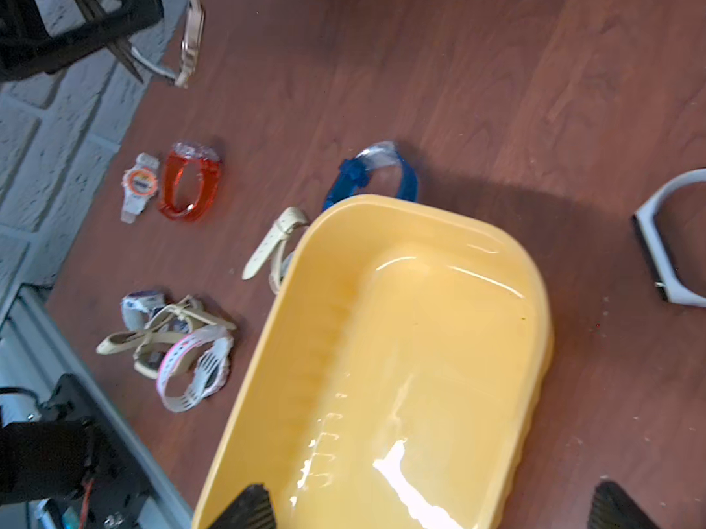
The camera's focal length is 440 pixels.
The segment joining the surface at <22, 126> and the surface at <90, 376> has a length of 32cm.
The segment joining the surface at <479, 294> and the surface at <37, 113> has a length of 62cm.
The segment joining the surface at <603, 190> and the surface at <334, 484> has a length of 24cm.
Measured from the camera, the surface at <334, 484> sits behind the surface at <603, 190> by 6cm.
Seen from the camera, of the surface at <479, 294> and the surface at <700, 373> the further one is the surface at <479, 294>.
